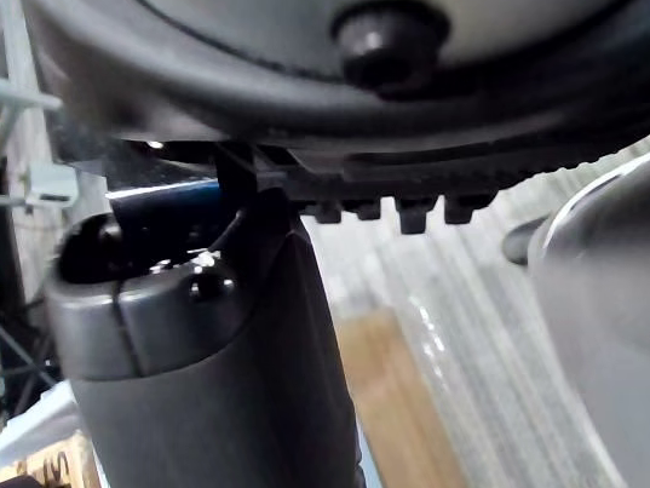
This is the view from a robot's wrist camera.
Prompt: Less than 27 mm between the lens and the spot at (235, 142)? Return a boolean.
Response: False

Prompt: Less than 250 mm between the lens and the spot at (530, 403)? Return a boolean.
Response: False

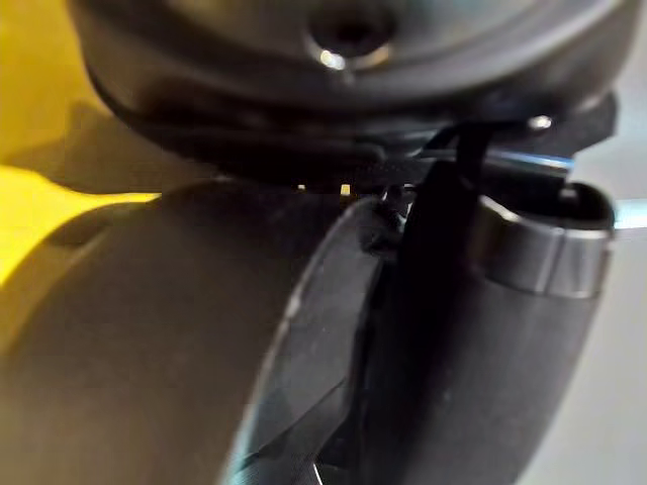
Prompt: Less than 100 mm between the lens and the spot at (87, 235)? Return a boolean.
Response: True

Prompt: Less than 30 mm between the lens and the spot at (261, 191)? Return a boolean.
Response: False

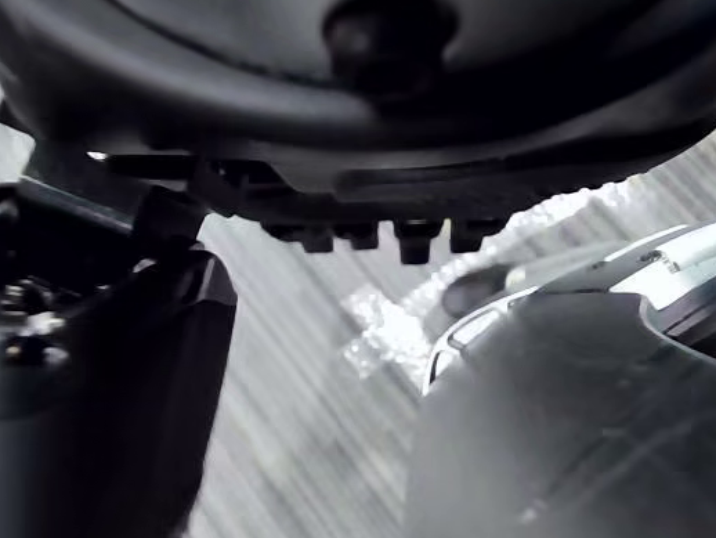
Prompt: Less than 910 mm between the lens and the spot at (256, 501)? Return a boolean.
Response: True

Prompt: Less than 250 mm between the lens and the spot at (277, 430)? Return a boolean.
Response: False

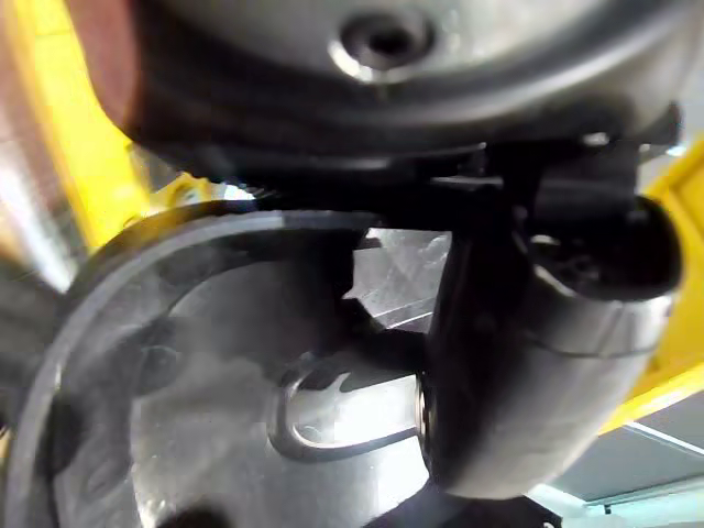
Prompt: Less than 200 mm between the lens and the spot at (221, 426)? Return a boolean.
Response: True

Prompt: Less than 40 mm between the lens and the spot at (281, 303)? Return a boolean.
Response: False

